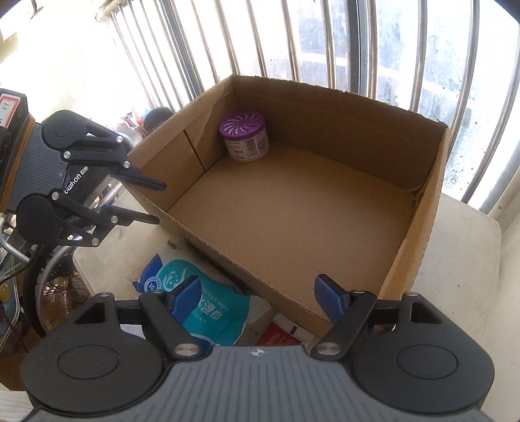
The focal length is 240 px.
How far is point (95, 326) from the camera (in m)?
0.06
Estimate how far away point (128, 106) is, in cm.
138.9
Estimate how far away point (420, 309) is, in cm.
7.2
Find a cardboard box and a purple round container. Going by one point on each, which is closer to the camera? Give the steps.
Cardboard box: at (342, 197), depth ≈ 30.8 cm
Purple round container: at (242, 130), depth ≈ 34.1 cm
Depths: 30.8 < 34.1
Closer: cardboard box
